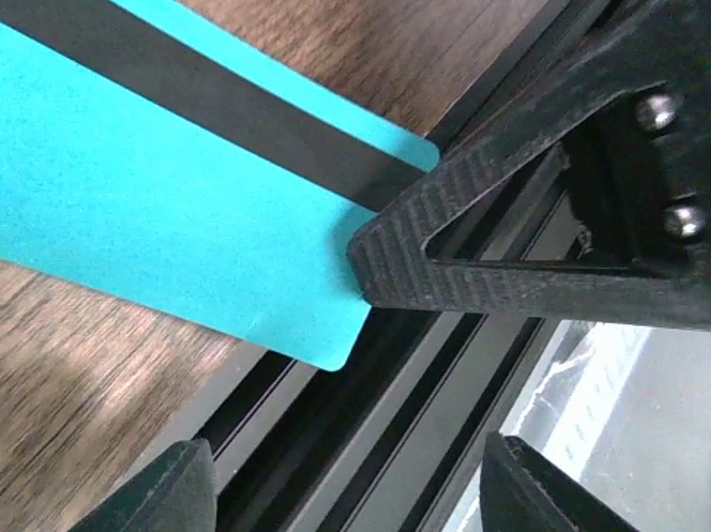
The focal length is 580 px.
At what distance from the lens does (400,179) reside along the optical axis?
127mm

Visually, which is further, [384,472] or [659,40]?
[384,472]

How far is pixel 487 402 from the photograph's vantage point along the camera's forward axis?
0.20m

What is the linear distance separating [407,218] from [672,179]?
0.162ft

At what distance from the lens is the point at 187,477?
3.12 inches

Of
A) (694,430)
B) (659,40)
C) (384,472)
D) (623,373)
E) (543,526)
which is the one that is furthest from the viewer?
(694,430)

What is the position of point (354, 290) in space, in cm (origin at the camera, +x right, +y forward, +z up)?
(0.0, 12.6, -0.5)

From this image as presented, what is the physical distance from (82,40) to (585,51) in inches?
3.49

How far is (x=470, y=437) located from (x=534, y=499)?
12.9cm

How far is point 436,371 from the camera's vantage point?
0.587ft

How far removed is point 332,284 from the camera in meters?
0.12

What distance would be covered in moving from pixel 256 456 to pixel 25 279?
80 mm

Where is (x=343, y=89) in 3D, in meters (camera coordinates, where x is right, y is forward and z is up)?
(-0.003, 0.145, 0.045)

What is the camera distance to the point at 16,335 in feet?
0.32

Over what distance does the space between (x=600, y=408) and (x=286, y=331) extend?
18.9 centimetres

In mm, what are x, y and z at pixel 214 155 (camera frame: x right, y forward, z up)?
(-28, 111, 22)

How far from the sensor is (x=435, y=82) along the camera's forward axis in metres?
0.17

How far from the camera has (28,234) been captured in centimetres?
9.5

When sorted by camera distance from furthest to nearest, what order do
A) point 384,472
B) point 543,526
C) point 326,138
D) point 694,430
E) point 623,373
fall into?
1. point 694,430
2. point 623,373
3. point 384,472
4. point 326,138
5. point 543,526

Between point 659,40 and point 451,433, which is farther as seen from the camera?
point 451,433

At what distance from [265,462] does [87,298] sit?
0.07 metres

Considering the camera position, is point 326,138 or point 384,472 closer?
point 326,138

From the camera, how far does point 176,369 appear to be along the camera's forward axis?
11.9cm
